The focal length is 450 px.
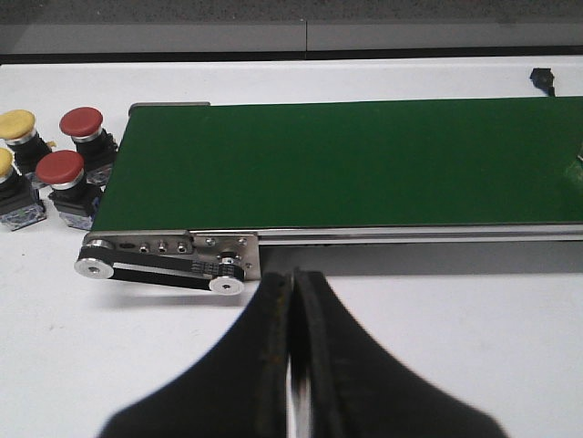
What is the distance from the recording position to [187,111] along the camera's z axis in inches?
17.05

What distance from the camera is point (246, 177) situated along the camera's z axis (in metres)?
0.38

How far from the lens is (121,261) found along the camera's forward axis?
333 millimetres

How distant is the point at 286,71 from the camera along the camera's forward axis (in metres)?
0.59

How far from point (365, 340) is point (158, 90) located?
1.783 ft

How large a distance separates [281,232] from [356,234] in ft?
0.19

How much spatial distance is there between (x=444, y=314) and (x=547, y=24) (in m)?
0.42

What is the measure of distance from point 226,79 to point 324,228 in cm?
31.7

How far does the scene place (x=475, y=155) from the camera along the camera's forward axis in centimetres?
38.8

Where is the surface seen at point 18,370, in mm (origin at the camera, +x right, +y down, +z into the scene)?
(-210, 131, 344)

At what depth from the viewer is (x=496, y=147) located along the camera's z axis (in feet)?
1.29

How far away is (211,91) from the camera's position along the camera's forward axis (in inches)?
22.31

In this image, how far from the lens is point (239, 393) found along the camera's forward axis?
0.06 m

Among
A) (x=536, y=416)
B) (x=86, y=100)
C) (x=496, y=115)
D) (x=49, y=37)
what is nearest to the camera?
(x=536, y=416)

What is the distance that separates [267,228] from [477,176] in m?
0.18

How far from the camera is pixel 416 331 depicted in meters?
0.36

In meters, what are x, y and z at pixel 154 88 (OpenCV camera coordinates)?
(-0.176, -0.139, 0.571)

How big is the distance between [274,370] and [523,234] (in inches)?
12.90

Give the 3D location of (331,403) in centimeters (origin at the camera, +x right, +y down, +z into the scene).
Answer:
(0.6, 3.0, 6.6)

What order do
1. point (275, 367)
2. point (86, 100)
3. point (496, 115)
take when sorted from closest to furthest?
point (275, 367)
point (496, 115)
point (86, 100)

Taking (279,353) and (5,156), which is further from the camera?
(5,156)

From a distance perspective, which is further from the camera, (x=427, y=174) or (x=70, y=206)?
(x=70, y=206)

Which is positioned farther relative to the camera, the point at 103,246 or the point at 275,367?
the point at 103,246
